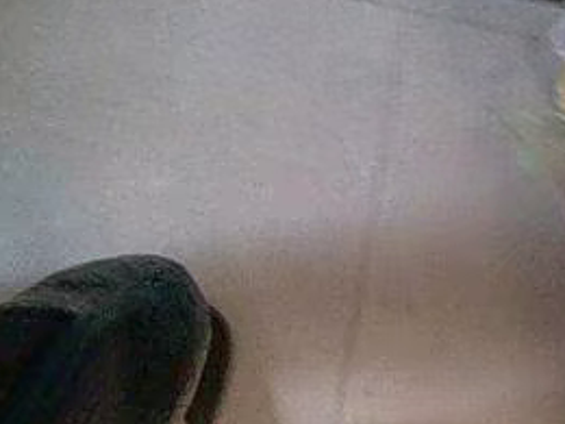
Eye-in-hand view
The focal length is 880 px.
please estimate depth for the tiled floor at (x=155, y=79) roughly 65.3 centimetres
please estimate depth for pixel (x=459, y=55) roughly 64.9 centimetres
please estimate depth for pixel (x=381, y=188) roughly 65.1 centimetres
